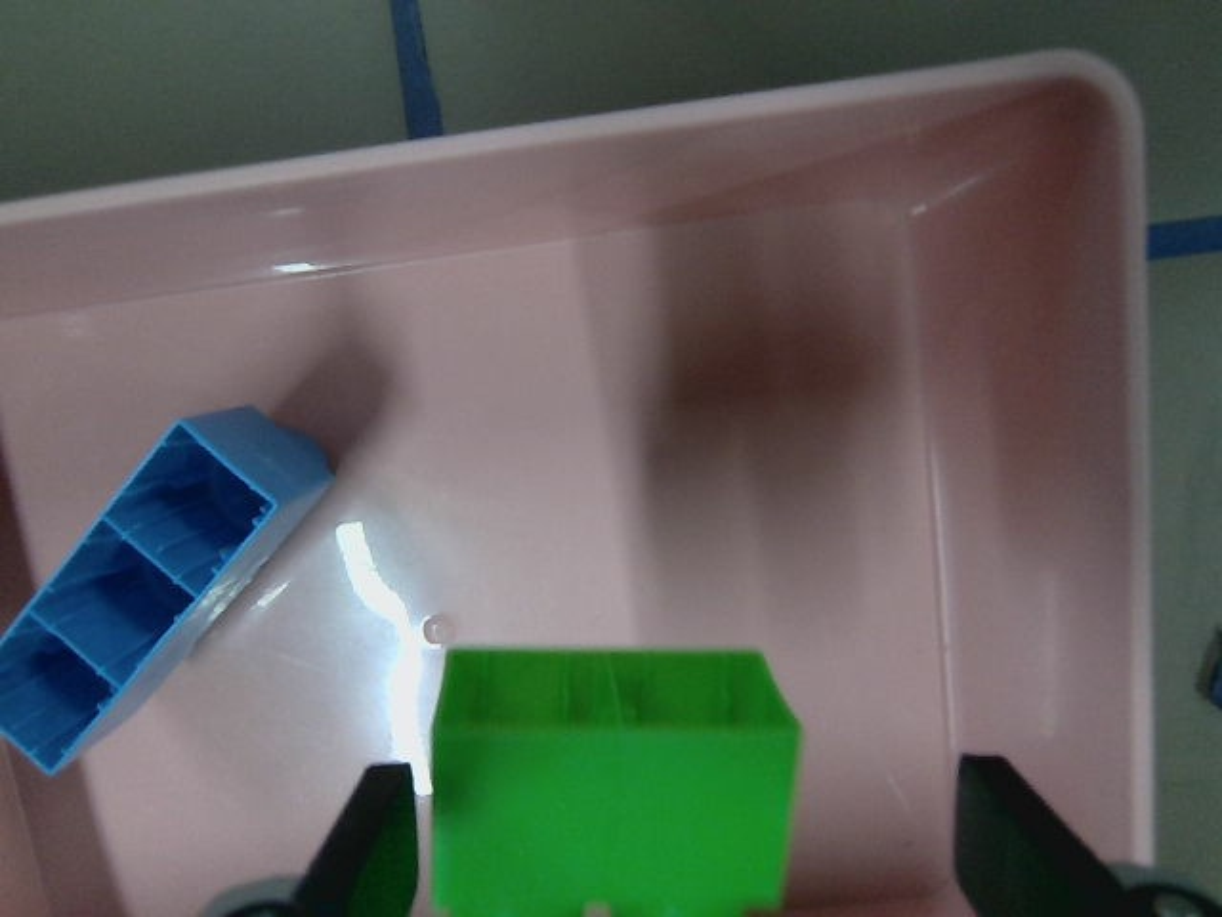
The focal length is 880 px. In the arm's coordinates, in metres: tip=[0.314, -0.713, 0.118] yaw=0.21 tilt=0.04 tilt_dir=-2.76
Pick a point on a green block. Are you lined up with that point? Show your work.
Green block: pixel (613, 772)
Where the gripper would land: (682, 784)
Gap right in the picture ≈ -0.012 m
Gap up in the picture ≈ 0.010 m
Picture right, in the arm's axes = (cos(yaw), sin(yaw)) = (cos(0.21), sin(0.21)) = (0.978, 0.208)
Picture up, in the arm's axes = (-sin(yaw), cos(yaw)) = (-0.208, 0.978)
Move = gap right · picture right + gap up · picture up = -0.012 · (0.978, 0.208) + 0.010 · (-0.208, 0.978) = (-0.014, 0.007) m
Target = tip + move = (0.314, -0.713) + (-0.014, 0.007) = (0.300, -0.706) m
Distance to move = √((-0.014)² + 0.007²) = 0.016 m
Lined up (within 0.02 m)? 0.016 < 0.02, so yes
